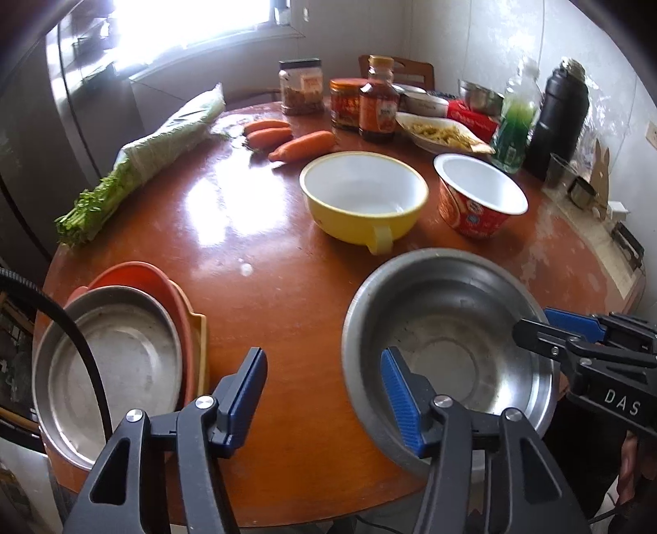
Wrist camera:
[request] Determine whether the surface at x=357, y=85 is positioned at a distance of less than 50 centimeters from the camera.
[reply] yes
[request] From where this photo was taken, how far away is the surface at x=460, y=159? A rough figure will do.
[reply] 24 centimeters
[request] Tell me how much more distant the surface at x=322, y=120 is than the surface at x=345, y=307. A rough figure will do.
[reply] 26 centimeters
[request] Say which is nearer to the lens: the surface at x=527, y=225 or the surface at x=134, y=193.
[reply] the surface at x=527, y=225
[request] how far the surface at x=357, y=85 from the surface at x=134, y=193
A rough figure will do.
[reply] 42 centimeters
